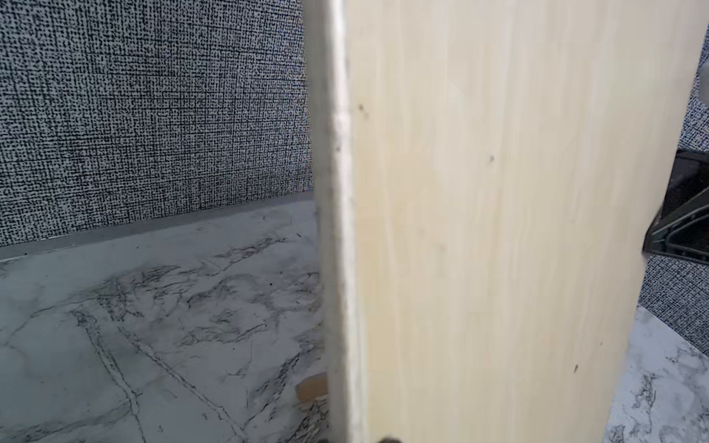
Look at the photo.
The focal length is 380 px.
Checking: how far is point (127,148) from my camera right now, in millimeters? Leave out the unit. 431
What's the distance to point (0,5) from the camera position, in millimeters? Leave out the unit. 311
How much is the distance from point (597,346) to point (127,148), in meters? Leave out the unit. 0.477
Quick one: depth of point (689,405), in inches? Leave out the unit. 19.6
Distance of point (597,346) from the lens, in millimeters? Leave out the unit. 239
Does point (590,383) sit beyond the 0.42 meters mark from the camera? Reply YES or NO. NO.
